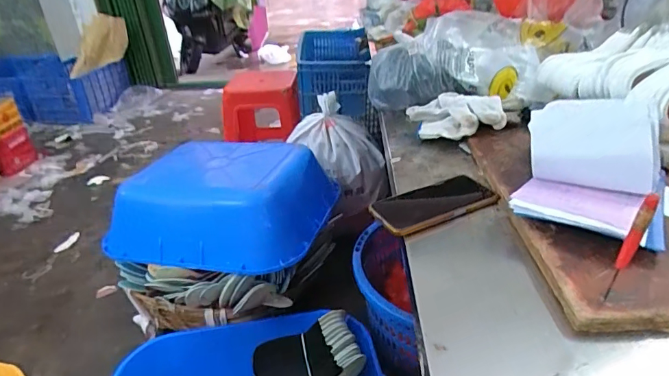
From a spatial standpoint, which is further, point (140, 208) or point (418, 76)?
point (140, 208)

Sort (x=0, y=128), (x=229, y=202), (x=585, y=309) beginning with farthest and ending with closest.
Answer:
(x=0, y=128)
(x=229, y=202)
(x=585, y=309)

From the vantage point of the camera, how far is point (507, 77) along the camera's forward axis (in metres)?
0.783

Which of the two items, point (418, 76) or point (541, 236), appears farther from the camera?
point (418, 76)

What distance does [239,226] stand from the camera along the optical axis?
1.044 meters

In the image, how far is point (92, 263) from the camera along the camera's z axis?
164.7 cm

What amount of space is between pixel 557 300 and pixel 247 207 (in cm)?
75.4

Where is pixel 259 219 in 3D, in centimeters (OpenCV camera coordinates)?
(-18.0, 7.6, 104.3)

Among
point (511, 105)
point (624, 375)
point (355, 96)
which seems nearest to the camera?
point (624, 375)

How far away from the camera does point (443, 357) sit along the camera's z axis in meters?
0.385

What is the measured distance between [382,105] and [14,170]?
2149 millimetres

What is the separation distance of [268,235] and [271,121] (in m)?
1.738

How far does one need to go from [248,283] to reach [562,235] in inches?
29.58

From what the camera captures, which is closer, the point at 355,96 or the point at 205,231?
the point at 205,231

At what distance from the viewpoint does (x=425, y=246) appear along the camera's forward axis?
526mm

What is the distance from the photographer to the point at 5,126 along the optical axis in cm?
217.1

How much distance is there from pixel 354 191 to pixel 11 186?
1.780 meters

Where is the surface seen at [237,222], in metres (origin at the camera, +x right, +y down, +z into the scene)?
(-0.233, 0.083, 1.044)

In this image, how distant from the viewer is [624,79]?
0.602 metres

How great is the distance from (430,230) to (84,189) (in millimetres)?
2093

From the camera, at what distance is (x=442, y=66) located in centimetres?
81.0

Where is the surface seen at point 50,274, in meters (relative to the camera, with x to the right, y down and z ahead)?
(-1.084, 0.331, 1.661)

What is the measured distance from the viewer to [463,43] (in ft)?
2.689
